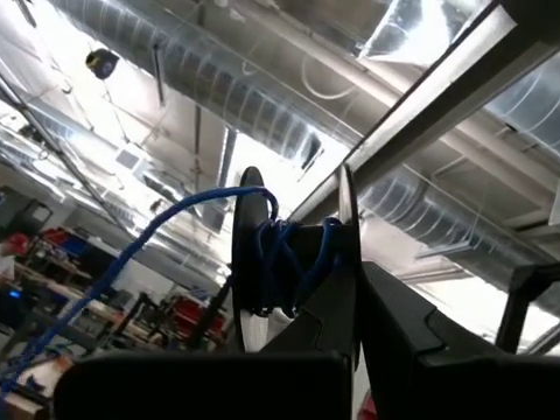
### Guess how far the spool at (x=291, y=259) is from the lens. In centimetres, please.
Roughly 11.9 centimetres.

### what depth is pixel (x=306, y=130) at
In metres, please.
2.684 metres or so.

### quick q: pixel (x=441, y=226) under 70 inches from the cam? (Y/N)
N.

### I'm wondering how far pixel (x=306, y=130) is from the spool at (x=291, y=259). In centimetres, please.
Roughly 263.7 centimetres.

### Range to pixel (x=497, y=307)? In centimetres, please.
Roughly 344.5 centimetres from the viewpoint.

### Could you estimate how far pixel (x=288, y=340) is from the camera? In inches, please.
Its depth is about 2.5 inches.

